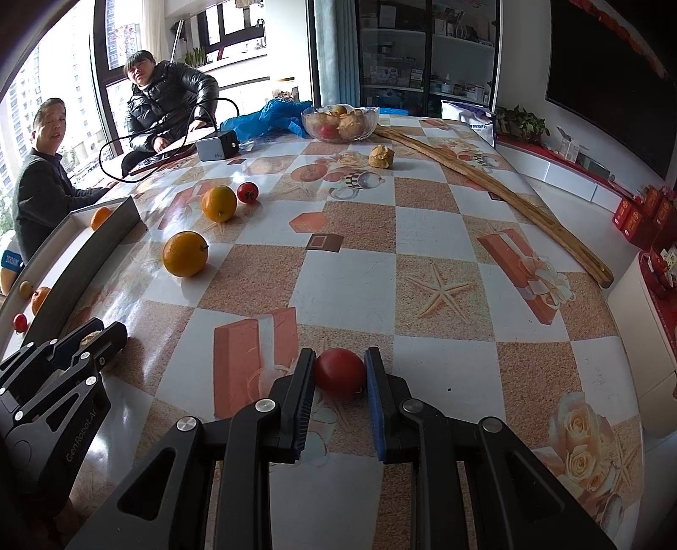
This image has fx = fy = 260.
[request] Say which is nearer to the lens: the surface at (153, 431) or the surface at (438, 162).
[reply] the surface at (153, 431)
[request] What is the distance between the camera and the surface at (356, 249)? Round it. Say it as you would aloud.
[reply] nineteen centimetres
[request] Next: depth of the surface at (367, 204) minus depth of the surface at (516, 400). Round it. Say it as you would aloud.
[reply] twelve centimetres
